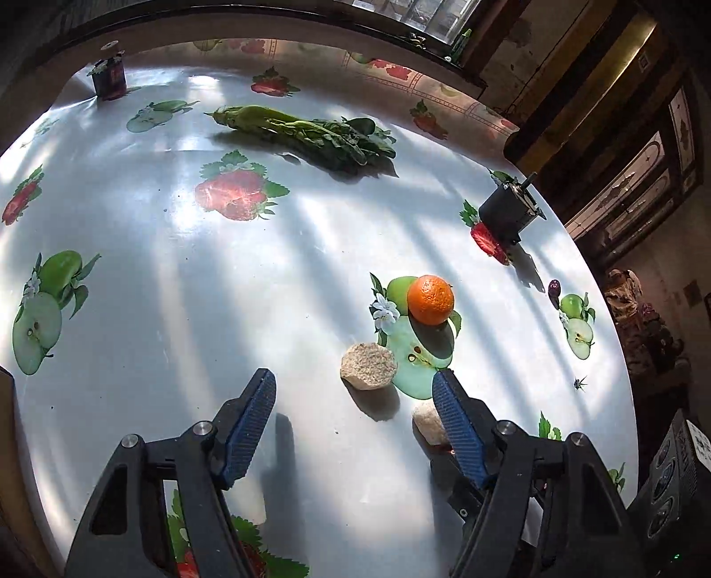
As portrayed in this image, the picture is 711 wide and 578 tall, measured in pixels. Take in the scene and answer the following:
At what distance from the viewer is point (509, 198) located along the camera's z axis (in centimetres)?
25.4

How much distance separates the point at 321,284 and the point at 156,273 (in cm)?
10.7

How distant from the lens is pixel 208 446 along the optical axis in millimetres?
64

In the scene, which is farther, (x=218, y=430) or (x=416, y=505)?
(x=416, y=505)

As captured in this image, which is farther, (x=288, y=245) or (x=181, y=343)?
(x=288, y=245)

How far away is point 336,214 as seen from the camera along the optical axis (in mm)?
206

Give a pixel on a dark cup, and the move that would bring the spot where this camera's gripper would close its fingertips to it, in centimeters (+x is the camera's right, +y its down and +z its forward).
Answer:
(511,214), offset (17.7, -13.1, 13.0)

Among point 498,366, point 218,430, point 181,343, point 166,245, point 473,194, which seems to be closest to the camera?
point 218,430

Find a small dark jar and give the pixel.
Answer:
[109, 78]

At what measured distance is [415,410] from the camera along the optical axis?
0.15m

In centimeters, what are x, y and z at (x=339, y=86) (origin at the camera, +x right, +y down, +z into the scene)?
(-2.4, -34.1, 33.9)

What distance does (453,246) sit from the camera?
0.24 meters

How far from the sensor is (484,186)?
1.148 feet

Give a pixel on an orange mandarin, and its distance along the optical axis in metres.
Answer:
[430, 299], 0.169 metres

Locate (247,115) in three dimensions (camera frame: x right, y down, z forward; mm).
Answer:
(-102, -174, 202)

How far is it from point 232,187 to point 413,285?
0.507ft

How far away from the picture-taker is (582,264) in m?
0.30

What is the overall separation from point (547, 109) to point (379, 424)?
141.7 centimetres

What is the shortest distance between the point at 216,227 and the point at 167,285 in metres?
0.05

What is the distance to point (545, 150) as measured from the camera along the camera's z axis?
0.85 meters
